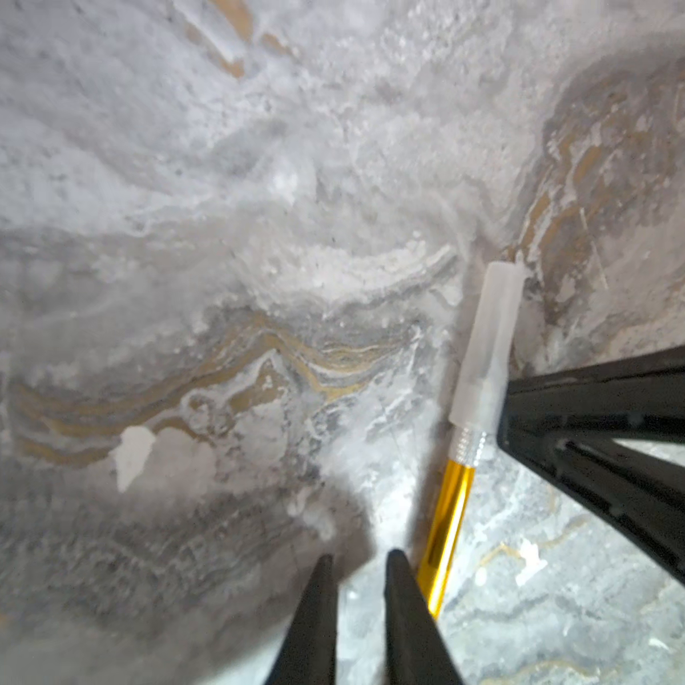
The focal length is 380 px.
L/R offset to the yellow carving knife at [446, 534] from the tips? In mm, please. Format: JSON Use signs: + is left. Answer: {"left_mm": -23}
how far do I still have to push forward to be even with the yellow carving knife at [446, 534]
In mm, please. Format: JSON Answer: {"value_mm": 9}
